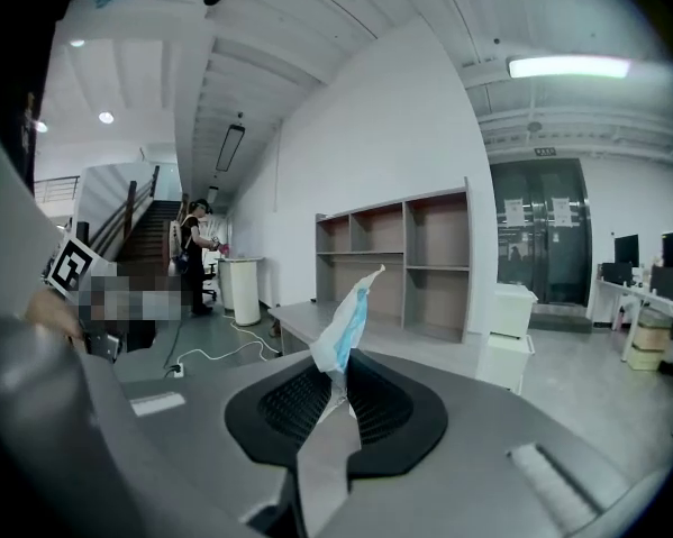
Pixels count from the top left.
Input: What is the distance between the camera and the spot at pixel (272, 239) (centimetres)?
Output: about 195 cm
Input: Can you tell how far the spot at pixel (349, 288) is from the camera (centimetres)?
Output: about 107 cm
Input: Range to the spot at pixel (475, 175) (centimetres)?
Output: about 52 cm
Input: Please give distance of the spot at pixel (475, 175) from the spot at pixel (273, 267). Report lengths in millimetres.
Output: about 1995 mm
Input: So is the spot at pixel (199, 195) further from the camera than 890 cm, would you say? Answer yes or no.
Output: no
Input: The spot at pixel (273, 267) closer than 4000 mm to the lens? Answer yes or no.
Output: yes
